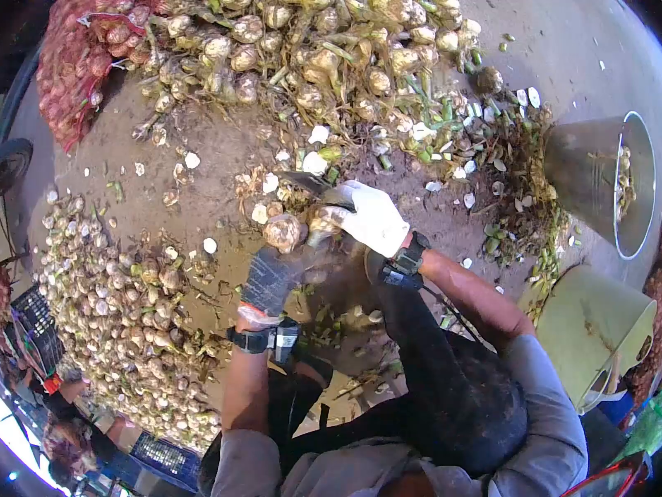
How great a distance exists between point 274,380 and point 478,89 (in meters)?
0.883

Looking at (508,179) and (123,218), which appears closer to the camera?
(508,179)

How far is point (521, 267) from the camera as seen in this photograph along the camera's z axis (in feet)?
1.917

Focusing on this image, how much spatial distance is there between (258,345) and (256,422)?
139 millimetres

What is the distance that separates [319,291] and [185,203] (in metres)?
0.399

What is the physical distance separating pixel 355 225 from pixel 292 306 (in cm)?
36.7

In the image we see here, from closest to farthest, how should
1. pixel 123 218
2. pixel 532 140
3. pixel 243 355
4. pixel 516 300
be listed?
pixel 243 355 < pixel 532 140 < pixel 123 218 < pixel 516 300

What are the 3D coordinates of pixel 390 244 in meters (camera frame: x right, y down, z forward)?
(0.081, -0.006, 0.342)

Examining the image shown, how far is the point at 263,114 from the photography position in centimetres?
46.4

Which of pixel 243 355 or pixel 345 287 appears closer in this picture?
pixel 243 355

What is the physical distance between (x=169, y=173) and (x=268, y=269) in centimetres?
41.5

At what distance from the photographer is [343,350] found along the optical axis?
682 mm

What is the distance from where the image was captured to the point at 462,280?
326mm

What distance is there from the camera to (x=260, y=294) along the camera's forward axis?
0.333 meters

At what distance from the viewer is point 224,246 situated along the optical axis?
0.579 m

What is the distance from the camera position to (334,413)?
0.786 metres

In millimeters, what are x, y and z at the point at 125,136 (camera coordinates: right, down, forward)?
(-563, -311, 476)

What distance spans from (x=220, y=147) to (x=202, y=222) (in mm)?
187

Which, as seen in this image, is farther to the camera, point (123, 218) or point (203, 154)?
point (123, 218)

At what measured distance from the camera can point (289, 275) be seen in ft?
1.154

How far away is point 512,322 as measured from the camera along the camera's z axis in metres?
0.294

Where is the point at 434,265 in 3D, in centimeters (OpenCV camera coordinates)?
(14.3, 2.3, 33.3)

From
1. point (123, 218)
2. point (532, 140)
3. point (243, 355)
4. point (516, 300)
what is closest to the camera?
point (243, 355)
